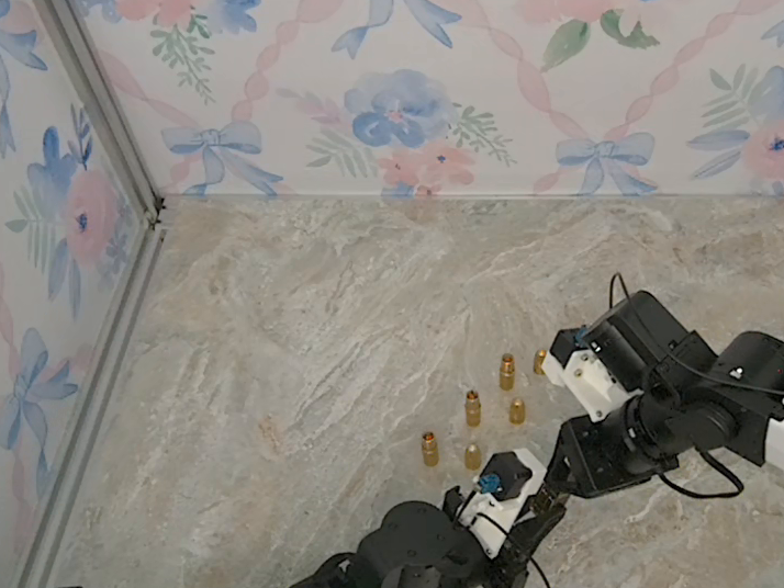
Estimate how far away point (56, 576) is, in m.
0.89
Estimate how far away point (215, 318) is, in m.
1.10
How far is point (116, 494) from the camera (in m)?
0.94
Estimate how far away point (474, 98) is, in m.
1.14
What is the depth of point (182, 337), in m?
1.08
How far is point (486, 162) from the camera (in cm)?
122.1
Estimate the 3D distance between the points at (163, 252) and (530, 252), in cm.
53.4
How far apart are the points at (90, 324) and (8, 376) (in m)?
0.23
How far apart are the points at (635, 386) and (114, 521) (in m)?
0.63
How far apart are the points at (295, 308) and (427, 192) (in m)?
0.29
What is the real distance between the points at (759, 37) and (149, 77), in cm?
80.7
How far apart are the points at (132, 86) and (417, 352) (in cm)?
53.2
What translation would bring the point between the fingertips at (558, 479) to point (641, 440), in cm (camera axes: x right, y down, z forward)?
5.7, -6.1, -12.1
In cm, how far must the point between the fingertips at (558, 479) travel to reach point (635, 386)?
18.4
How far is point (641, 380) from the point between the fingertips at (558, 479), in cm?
21.3
